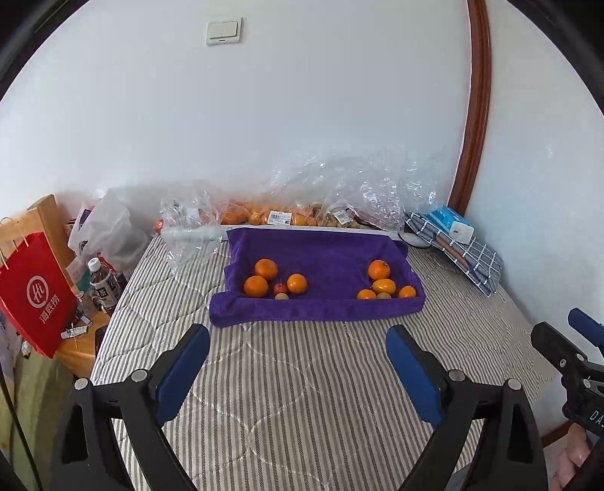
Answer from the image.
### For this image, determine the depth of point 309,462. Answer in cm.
17.0 centimetres

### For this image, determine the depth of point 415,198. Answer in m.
0.491 metres

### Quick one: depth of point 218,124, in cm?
51.2 centimetres

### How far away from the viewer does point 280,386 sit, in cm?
25.2 centimetres

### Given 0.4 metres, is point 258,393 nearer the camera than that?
Yes

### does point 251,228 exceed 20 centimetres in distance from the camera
Yes

